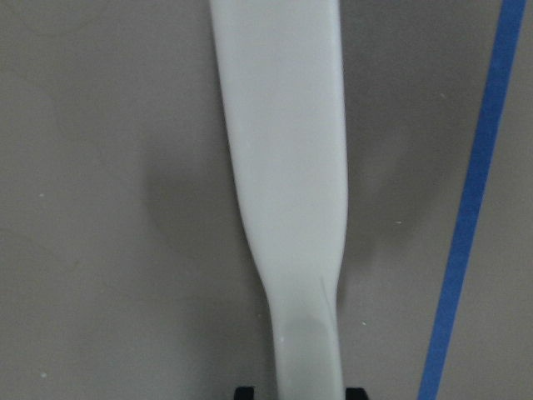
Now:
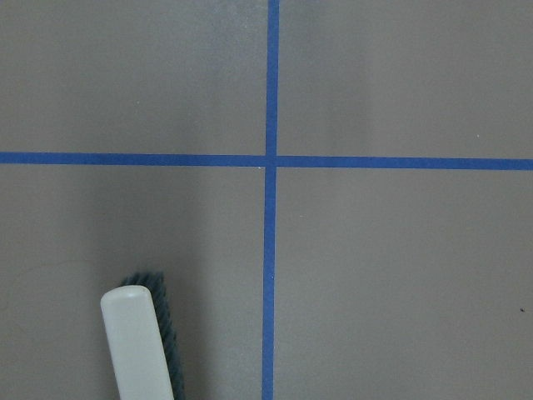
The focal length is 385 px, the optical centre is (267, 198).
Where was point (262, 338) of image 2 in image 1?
[490, 63]
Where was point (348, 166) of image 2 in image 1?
out of view
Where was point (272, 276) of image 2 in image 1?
out of view
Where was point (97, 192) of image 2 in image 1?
out of view
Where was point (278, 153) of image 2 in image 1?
out of view
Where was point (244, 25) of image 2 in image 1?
out of view
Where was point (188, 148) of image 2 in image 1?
out of view
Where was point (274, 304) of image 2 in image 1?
out of view
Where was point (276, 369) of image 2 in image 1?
[504, 130]
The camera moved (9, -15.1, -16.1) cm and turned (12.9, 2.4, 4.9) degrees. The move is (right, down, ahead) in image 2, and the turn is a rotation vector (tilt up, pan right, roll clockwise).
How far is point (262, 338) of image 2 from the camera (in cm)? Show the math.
Same point in image 1: (490, 63)
Lens distortion: small
With the camera's turn undone = (490, 63) rotated by (-12.9, -2.4, -4.9) degrees = (450, 140)
Disparity in y = 140 - 338 = -198 px
Pixels from centre = 140 - 198 = -58 px
Depth = (focal length * move down - pixels from centre * move ahead) / disparity = (385 * (-15.1) - (-58) * (-16.1)) / (-198) = (-5813.5 - 933.8) / (-198) = -6747.3 / (-198) = 34.1 cm
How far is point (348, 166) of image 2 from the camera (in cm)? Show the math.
Same point in image 1: out of view, so can't triangulate
Depth ~ 34.0 cm
